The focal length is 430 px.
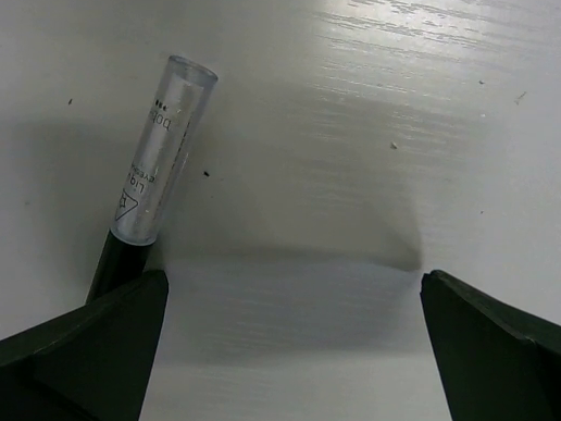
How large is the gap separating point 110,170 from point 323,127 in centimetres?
6.7

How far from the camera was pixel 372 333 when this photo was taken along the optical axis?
0.166 meters

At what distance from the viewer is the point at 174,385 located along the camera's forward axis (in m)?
0.175

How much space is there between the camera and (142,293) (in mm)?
128

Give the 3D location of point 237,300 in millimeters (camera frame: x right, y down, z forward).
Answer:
(-16, 33, 158)

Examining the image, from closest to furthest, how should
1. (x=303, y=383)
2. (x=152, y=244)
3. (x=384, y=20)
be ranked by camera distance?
(x=384, y=20), (x=152, y=244), (x=303, y=383)

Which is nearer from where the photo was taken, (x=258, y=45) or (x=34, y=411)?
(x=34, y=411)

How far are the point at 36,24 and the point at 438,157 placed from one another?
12.2cm

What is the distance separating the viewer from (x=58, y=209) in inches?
5.54

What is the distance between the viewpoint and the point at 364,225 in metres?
0.145

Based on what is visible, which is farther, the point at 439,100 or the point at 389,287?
the point at 389,287

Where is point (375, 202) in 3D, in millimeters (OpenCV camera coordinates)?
(32, -3, 142)

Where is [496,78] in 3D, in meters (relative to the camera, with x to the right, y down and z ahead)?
(0.065, -0.040, 0.125)

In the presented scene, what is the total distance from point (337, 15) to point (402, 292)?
3.86 inches

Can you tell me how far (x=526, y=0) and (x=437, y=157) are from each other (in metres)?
0.050

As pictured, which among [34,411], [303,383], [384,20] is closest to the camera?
[34,411]

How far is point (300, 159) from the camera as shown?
13.5 centimetres

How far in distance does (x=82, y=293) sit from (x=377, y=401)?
0.128 meters

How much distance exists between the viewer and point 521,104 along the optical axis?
12.8 centimetres

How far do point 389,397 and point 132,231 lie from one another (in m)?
0.129

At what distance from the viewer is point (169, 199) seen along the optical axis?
138 millimetres

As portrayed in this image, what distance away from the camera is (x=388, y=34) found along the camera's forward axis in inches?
4.70
